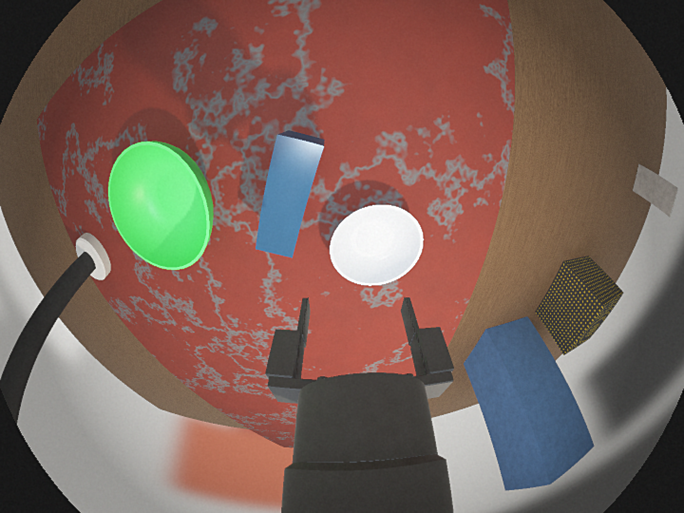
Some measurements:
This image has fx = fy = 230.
Operator: What's the distance from my viewpoint to the point at x=437, y=138 (cm)?
Robot: 19.4
Operator: Estimate how far the bowl seen at x=376, y=245 lies from the block seen at x=287, y=191 in the physical scene. In cm, please.
Robot: 12.9
Operator: What is the true 3D distance from the point at x=347, y=389 to the point at x=410, y=370 (cm)?
Robot: 48.1
Operator: From the camera, how far is the bowl seen at x=376, y=245 (cm)?
Robot: 26.0
